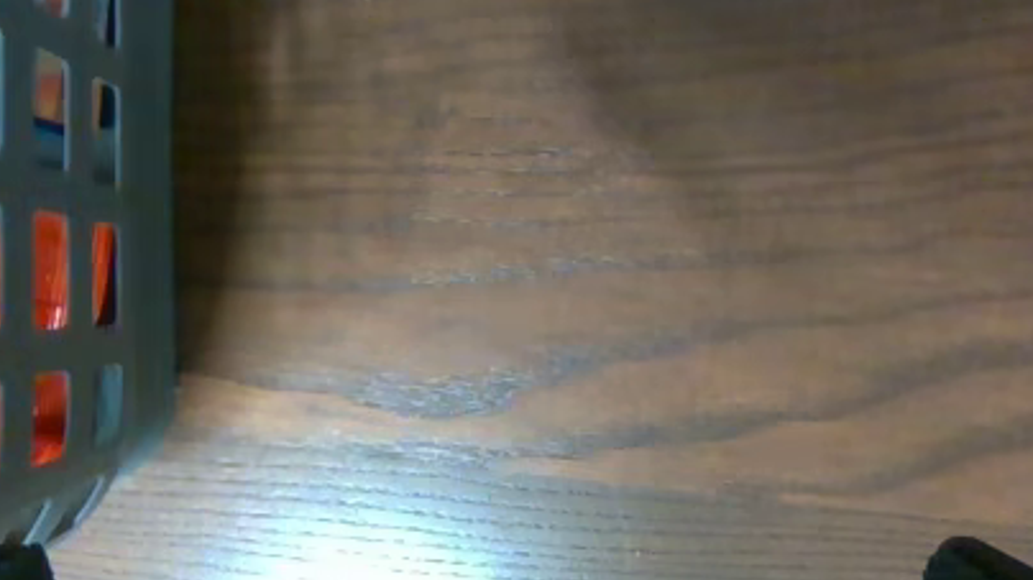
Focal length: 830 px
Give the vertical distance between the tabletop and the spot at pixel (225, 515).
0mm
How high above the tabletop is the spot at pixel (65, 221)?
67mm
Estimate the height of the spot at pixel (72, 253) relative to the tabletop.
66mm
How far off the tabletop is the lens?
234mm
